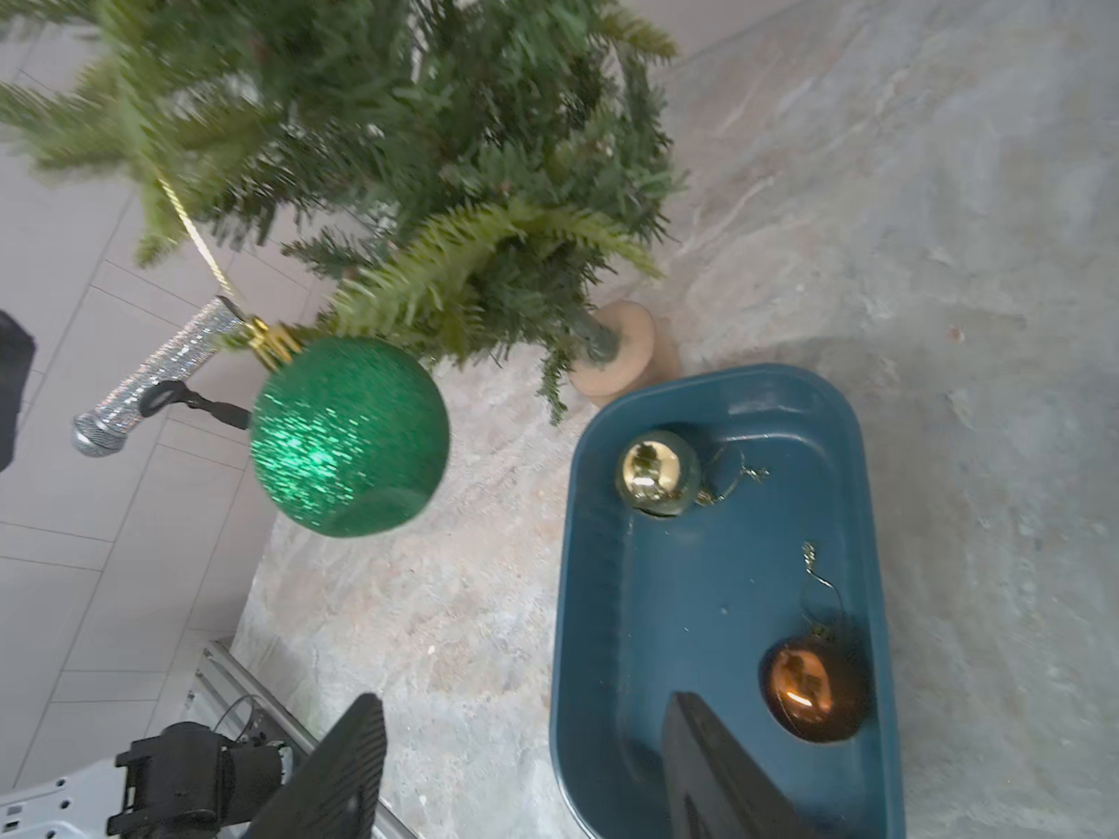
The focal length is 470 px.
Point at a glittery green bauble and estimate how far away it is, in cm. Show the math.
Position in the image: (349, 409)
Opposite edges: (252, 436), (448, 436)
Size in pixels = 448 − 252 = 196 px
Real size ≈ 5.3 cm
Depth = focal length × real size / size in pixels = 470 × 5.3 / 196 = 12.7 cm
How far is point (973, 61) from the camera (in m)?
0.311
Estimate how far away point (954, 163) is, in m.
0.299
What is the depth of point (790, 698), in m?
0.238
